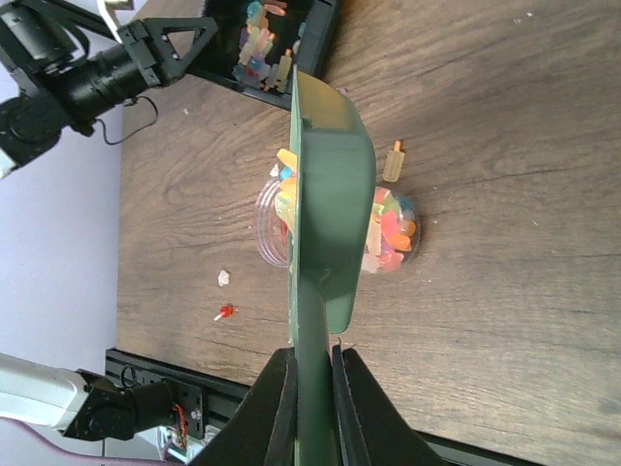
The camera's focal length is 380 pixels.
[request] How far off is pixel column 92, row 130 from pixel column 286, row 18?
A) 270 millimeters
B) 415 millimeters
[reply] A) 270 millimeters
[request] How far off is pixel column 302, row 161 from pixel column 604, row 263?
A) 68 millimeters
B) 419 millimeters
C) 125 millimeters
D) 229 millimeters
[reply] D) 229 millimeters
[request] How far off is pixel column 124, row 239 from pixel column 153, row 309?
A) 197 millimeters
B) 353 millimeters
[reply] A) 197 millimeters
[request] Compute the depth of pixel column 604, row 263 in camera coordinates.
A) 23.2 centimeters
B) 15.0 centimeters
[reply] A) 23.2 centimeters
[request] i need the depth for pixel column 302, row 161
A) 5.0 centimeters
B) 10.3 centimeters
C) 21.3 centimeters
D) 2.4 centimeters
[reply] B) 10.3 centimeters
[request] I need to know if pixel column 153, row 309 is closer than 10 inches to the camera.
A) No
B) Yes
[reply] A) No
